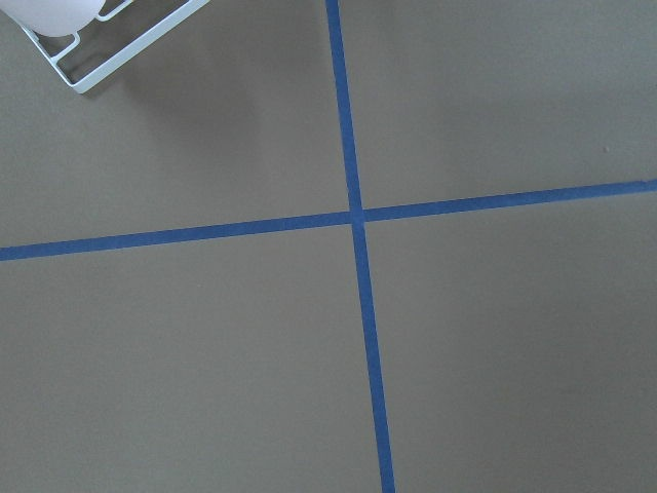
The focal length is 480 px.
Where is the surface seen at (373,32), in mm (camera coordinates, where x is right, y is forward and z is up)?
(35, 382, 174)

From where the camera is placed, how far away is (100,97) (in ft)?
1.224

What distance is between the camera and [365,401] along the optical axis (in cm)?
36.3

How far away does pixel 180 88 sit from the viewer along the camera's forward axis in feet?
1.231

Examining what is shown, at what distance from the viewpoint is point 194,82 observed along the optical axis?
14.79 inches

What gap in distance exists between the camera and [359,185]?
0.373 meters

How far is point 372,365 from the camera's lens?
0.364 meters

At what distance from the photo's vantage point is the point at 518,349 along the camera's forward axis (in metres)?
0.368

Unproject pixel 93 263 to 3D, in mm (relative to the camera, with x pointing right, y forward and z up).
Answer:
(-180, 365, -11)

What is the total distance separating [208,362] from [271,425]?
67 millimetres

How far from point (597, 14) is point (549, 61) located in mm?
58

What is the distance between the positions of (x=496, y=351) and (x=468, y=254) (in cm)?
7.8

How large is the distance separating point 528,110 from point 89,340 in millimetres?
385

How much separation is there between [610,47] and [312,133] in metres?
0.252

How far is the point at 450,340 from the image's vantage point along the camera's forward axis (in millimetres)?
367

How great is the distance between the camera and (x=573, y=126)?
38.1 cm

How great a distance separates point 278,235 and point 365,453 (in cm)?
17.8

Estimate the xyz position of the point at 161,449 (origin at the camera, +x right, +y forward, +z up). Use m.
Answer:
(-0.125, 0.357, -0.150)
